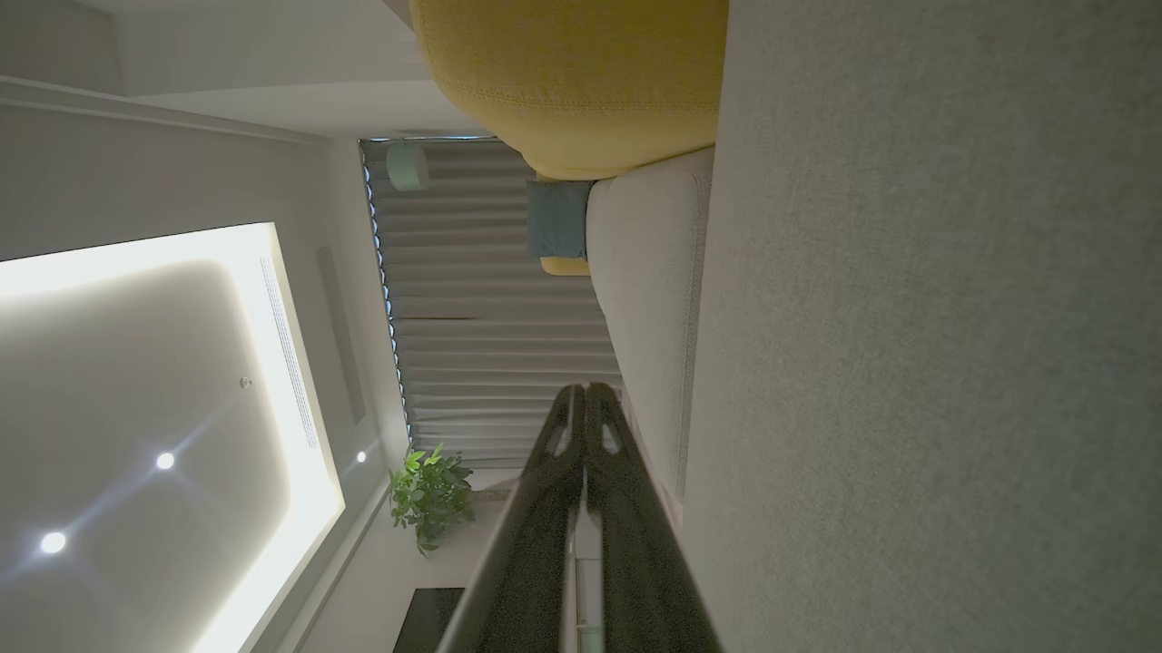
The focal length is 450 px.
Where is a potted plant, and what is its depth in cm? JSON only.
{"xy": [429, 486], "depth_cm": 361.8}
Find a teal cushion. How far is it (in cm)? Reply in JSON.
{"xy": [558, 198], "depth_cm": 271.2}
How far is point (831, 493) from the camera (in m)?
0.20
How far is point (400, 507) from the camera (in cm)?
360.9
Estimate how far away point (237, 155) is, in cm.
256.3
